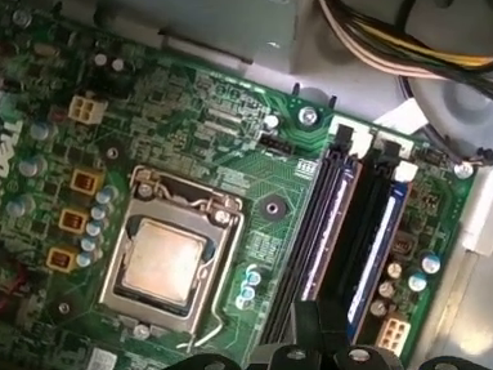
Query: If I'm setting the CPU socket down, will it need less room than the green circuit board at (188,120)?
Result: Yes.
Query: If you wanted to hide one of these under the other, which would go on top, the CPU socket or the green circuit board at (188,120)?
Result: The green circuit board.
